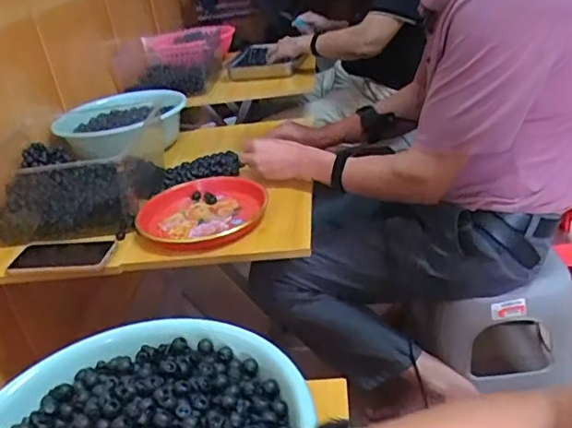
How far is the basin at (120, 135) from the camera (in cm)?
123.9
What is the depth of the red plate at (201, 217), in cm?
94.7
